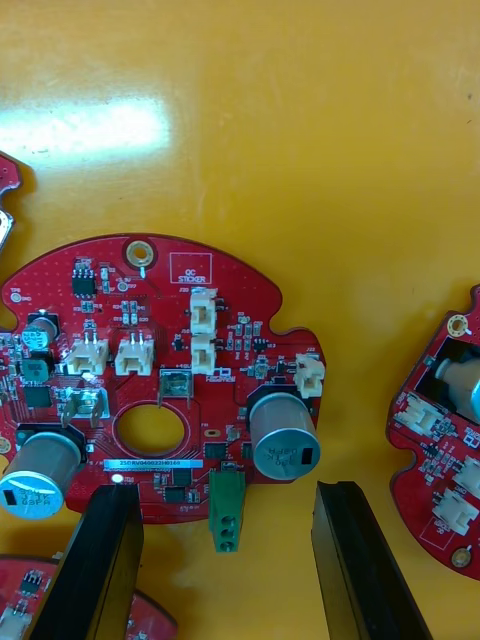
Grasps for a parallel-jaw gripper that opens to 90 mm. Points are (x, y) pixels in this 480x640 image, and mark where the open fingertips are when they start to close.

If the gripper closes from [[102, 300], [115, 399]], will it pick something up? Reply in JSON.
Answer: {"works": true}

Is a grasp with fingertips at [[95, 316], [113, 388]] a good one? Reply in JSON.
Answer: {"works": true}

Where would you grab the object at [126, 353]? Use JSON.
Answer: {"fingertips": [[105, 299], [118, 400]]}

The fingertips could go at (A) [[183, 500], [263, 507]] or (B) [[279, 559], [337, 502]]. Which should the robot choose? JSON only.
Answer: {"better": "A", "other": "misses"}

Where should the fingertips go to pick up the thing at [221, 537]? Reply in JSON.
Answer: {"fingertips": [[171, 496], [276, 504]]}

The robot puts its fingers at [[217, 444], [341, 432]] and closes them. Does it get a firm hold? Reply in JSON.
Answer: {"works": true}

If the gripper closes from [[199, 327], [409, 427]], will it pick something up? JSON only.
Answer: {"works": false, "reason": "slips"}

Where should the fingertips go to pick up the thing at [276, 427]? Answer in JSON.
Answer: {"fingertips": [[176, 361], [373, 463]]}

